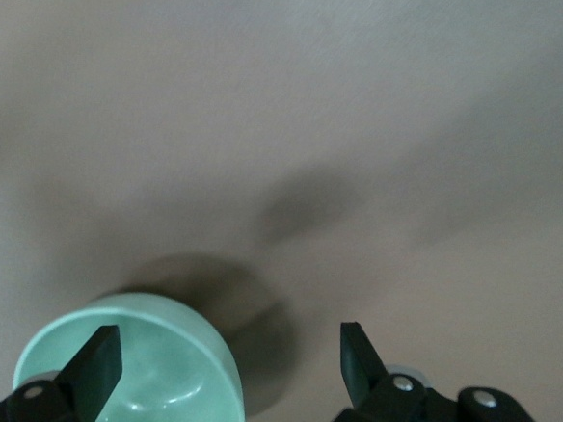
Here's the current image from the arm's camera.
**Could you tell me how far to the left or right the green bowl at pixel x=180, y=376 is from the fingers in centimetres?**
4.0 to the left

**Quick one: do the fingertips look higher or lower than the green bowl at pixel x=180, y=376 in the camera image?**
higher

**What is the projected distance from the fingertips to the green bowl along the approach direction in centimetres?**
7.8

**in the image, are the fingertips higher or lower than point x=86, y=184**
lower

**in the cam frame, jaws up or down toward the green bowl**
down

